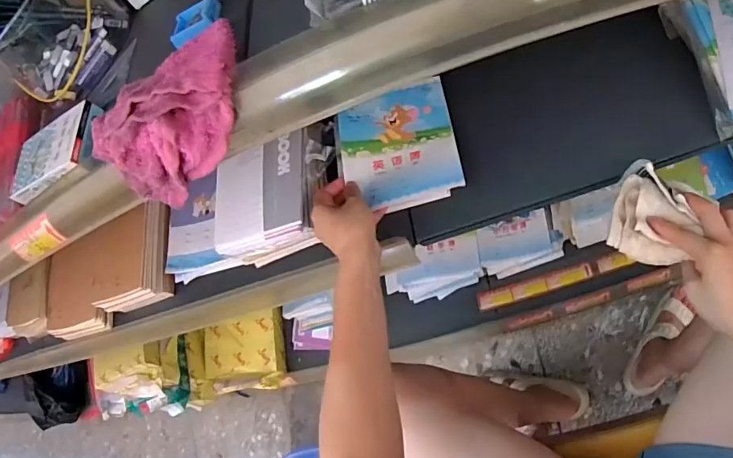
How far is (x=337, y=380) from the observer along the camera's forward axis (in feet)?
1.43

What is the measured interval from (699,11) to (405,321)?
0.76 meters

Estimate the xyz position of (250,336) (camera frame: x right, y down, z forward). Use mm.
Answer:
(-276, 248, 1109)

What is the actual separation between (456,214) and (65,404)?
1420 millimetres

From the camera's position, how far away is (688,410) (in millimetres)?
498

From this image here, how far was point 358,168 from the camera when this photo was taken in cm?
60.2

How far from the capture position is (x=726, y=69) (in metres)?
0.43

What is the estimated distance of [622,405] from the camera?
2.998ft

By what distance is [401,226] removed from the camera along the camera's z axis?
0.60m

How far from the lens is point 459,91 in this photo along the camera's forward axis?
0.61 meters

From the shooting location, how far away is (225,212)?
62.6 centimetres

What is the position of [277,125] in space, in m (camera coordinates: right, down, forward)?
(-0.059, -0.065, 0.312)

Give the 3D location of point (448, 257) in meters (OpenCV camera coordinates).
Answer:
(0.160, 0.055, 0.957)

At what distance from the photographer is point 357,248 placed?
0.50 m
